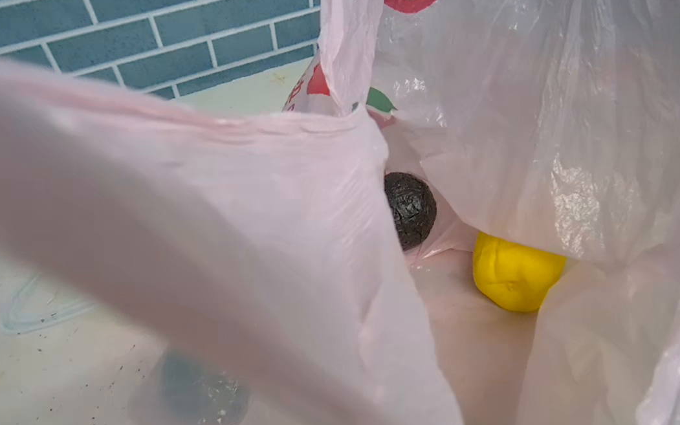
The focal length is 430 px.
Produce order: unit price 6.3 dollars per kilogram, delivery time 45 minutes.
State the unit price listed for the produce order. The unit price is 6.3 dollars per kilogram.
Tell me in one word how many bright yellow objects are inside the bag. One
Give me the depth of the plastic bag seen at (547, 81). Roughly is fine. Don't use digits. Two hundred thirty-three millimetres
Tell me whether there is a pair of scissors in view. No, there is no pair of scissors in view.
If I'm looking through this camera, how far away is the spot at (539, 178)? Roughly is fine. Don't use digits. Two hundred forty-nine millimetres
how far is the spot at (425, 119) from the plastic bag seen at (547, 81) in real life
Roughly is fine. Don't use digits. Sixty-nine millimetres
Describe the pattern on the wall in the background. The wall has a blue brick-like tile pattern with pale lines between the tiles.
